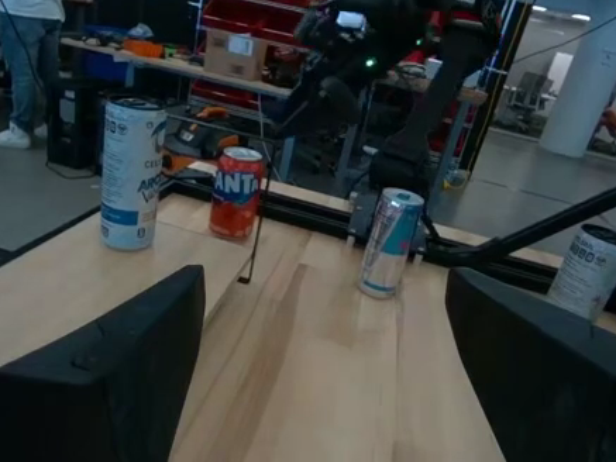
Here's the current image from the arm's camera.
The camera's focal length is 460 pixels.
Would the test x < width / 2 evaluate to true for the white can at pixel x=134, y=116?

yes

Is it wrong to say the white can at pixel x=134, y=116 isn't to the right of the red can at pixel x=241, y=171?

no

